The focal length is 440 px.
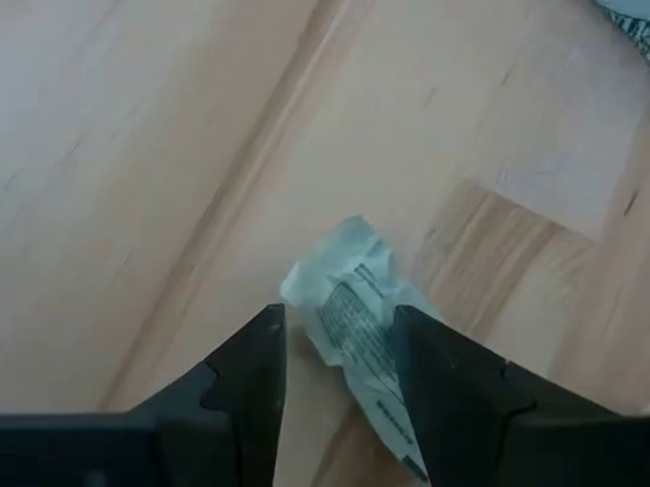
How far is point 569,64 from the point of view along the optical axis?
136 millimetres

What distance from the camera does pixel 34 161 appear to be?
0.118m

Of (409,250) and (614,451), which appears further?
(409,250)

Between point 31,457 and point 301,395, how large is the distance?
3.19 inches

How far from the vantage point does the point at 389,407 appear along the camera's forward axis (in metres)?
0.108

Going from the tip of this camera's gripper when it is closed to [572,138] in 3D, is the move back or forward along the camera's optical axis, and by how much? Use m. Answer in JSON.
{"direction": "forward", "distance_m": 0.021}

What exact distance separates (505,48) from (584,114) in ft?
0.100

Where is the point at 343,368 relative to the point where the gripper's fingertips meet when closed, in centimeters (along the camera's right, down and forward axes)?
(0.0, 1.1, 0.0)

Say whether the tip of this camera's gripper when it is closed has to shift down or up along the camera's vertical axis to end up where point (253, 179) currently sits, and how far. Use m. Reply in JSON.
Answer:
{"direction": "up", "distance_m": 0.038}

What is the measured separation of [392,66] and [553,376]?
97 mm

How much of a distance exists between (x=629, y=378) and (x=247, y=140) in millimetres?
120

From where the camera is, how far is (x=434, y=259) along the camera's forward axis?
12.0 cm

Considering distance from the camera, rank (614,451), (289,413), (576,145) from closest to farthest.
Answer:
(614,451), (289,413), (576,145)

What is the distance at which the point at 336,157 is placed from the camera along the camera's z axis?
0.409 feet

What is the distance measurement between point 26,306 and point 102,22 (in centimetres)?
8.6

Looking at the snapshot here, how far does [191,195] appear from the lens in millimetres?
119

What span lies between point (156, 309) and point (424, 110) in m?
0.094

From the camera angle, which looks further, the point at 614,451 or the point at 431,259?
the point at 431,259

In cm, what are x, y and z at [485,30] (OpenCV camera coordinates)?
(4.9, -6.5, 13.7)

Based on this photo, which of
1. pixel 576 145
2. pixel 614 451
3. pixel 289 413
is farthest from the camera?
pixel 576 145

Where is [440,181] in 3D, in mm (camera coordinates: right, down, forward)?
(32, -17, 125)

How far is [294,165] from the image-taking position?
0.123 m

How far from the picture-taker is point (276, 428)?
0.287 feet

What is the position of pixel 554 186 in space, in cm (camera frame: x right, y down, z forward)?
(6.5, -1.6, 12.7)

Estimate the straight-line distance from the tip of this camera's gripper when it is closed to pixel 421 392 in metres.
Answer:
0.028

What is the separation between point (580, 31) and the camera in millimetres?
139
